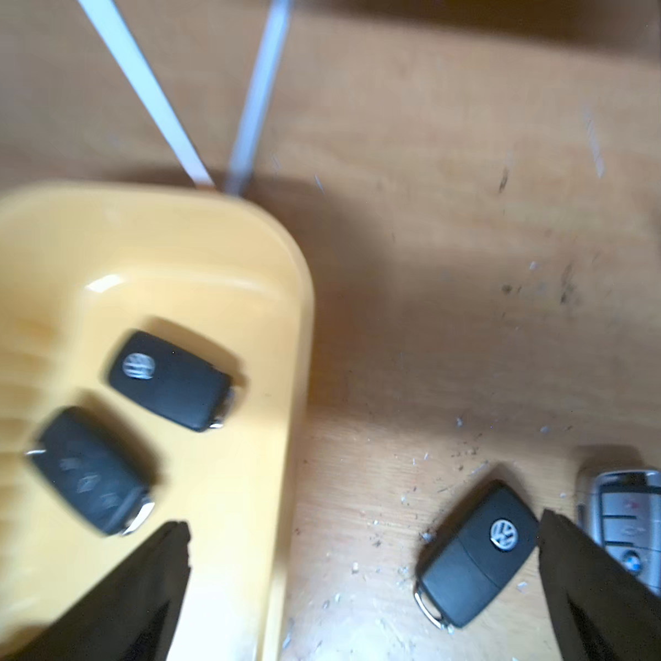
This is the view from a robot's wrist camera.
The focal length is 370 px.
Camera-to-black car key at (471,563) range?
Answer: 17.6cm
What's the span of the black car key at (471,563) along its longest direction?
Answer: 7.2cm
